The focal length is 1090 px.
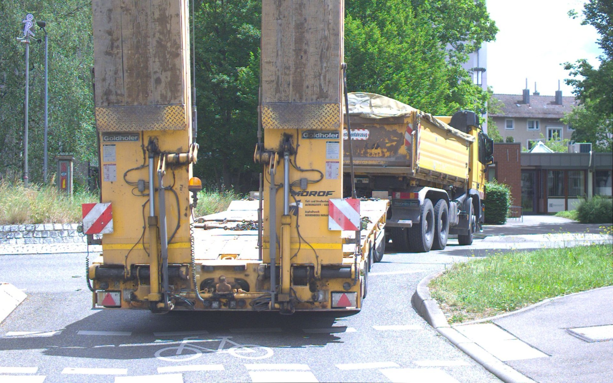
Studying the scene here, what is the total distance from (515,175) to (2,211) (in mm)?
35285

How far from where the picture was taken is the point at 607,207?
162 ft

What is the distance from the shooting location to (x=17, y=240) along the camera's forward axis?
21881 millimetres

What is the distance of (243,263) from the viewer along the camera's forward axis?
10.1 m

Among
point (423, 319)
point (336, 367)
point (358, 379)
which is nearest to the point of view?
point (358, 379)

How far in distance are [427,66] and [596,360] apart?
103 ft

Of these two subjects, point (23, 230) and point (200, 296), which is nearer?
point (200, 296)

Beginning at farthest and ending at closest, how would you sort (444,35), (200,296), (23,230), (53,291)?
(444,35) → (23,230) → (53,291) → (200,296)

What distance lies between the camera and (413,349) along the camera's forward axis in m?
9.79

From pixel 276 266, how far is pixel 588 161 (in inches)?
1939

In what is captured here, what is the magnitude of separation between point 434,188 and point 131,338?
14811mm

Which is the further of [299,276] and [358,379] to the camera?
[299,276]

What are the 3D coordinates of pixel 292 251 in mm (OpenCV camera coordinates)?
(-104, 566, 9655)

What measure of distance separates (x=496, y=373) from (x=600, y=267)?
7491mm

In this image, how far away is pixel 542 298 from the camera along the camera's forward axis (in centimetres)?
1195

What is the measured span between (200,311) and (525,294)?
419 cm

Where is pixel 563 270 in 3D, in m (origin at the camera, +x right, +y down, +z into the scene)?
(3.61, 1.15, 15.29)

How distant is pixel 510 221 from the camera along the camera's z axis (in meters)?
48.4

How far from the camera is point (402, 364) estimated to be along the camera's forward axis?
8.97 meters

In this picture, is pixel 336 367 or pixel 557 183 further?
pixel 557 183

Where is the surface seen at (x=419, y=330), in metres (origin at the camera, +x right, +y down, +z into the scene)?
(1.15, 1.41, 10.89)

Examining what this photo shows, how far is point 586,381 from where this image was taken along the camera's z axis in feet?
25.9

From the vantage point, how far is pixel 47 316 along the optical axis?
38.5ft
